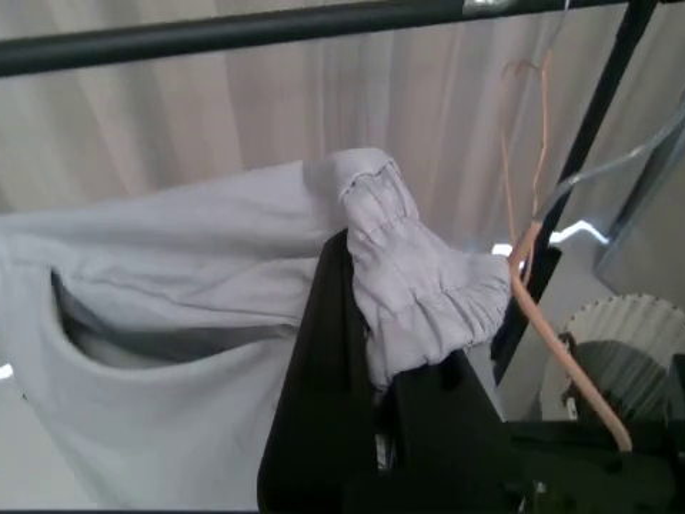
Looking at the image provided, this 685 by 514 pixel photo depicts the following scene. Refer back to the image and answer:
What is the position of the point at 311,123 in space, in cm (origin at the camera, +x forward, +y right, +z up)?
(117.0, -7.9, 33.9)

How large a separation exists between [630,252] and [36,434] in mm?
1936

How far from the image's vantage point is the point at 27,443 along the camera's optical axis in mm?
1240

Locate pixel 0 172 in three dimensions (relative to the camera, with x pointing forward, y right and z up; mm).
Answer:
(1013, -784, 195)

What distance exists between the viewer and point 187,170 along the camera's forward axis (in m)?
1.163

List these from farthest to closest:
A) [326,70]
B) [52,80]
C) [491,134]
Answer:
[491,134]
[326,70]
[52,80]

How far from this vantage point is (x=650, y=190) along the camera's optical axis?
4.867 feet

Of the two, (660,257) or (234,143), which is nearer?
(234,143)

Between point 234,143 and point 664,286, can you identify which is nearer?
point 234,143

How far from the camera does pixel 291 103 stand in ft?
3.677

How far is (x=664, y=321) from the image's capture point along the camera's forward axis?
1051 millimetres

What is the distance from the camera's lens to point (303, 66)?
41.72 inches

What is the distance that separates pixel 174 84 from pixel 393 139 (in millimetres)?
575

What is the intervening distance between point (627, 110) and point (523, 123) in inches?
14.68

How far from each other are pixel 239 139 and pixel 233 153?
4.3 centimetres

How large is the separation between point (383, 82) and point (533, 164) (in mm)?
626

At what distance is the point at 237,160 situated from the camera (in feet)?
3.862

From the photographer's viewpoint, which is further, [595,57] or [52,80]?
[595,57]

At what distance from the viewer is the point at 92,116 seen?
0.994 metres

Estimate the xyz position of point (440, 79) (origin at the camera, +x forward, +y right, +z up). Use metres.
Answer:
(1.188, 0.248, 0.454)

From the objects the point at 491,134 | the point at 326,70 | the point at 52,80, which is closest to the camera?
the point at 52,80

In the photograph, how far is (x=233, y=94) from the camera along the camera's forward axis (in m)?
1.054

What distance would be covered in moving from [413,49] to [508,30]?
0.859 feet
